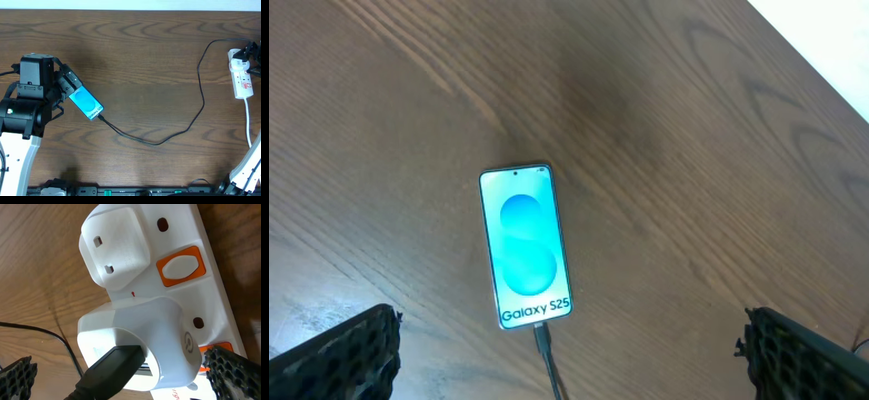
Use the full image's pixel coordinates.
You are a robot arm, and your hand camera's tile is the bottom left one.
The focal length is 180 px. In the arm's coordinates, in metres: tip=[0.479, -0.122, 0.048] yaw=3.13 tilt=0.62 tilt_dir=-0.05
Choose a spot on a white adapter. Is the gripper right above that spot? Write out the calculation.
White adapter: pixel (159, 334)
Going straight down, the gripper lands at: (157, 321)
Error right in the image ≈ 0.022 m
Error up in the image ≈ 0.027 m (measured parallel to the ground, though from here the point appears below the landing spot)
Image right, in the arm's axes = (cos(yaw), sin(yaw)) = (cos(3.13), sin(3.13)) = (-1.000, 0.012)
Image up, in the arm's axes = (-sin(yaw), cos(yaw)) = (-0.012, -1.000)
Move = error right × image right + error up × image up = 0.022 × (-1.000, 0.012) + 0.027 × (-0.012, -1.000) = (-0.022, -0.027) m
New position = tip + move = (0.479, -0.122) + (-0.022, -0.027) = (0.457, -0.149) m
Distance to move = √((-0.022)² + (-0.027)²) = 0.035 m
Lined up (within 0.02 m)? 0.035 ≥ 0.02, so no
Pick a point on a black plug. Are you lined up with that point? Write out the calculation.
Black plug: pixel (110, 364)
Going straight down, the gripper lands at: (157, 321)
Error right in the image ≈ 0.011 m (measured parallel to the ground, though from here the point appears left of the landing spot)
Error up in the image ≈ 0.018 m (measured parallel to the ground, though from here the point appears below the landing spot)
Image right, in the arm's axes = (cos(yaw), sin(yaw)) = (cos(3.13), sin(3.13)) = (-1.000, 0.012)
Image up, in the arm's axes = (-sin(yaw), cos(yaw)) = (-0.012, -1.000)
Move = error right × image right + error up × image up = 0.011 × (-1.000, 0.012) + 0.018 × (-0.012, -1.000) = (-0.011, -0.018) m
New position = tip + move = (0.479, -0.122) + (-0.011, -0.018) = (0.468, -0.140) m
Distance to move = √((-0.011)² + (-0.018)²) = 0.021 m
Lined up (within 0.02 m)? 0.021 ≥ 0.02, so no
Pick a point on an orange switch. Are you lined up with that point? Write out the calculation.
Orange switch: pixel (180, 265)
Going straight down, the gripper lands at: (157, 321)
Error right in the image ≈ 0.018 m
Error up in the image ≈ 0.051 m
Image right, in the arm's axes = (cos(yaw), sin(yaw)) = (cos(3.13), sin(3.13)) = (-1.000, 0.012)
Image up, in the arm's axes = (-sin(yaw), cos(yaw)) = (-0.012, -1.000)
Move = error right × image right + error up × image up = 0.018 × (-1.000, 0.012) + 0.051 × (-0.012, -1.000) = (-0.019, -0.051) m
New position = tip + move = (0.479, -0.122) + (-0.019, -0.051) = (0.460, -0.173) m
Distance to move = √((-0.019)² + (-0.051)²) = 0.054 m
Lined up (within 0.02 m)? 0.054 ≥ 0.02, so no
